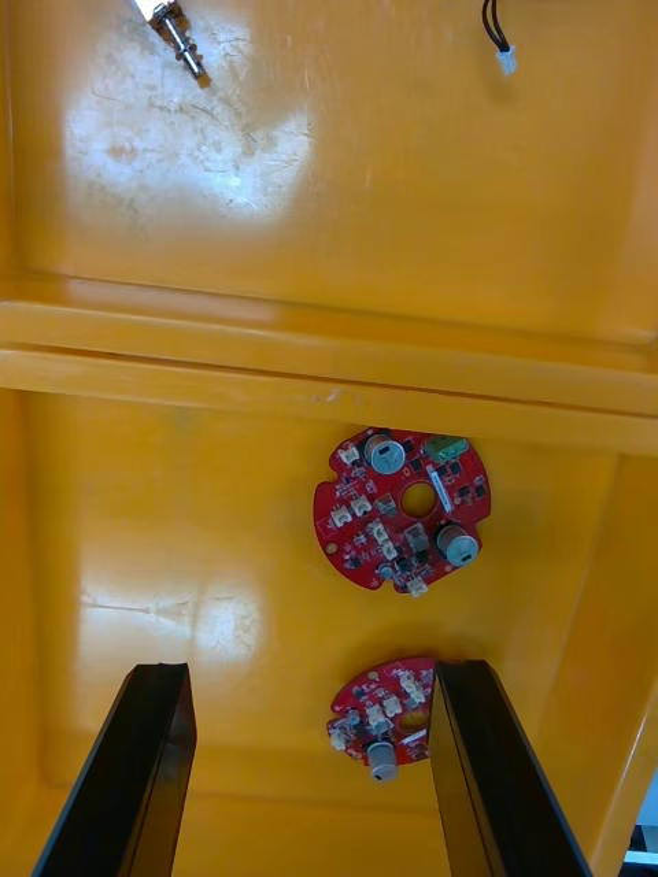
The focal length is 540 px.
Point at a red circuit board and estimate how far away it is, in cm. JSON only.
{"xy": [357, 518], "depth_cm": 26.6}
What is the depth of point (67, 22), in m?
0.217
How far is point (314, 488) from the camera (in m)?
0.276
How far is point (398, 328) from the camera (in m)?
0.232
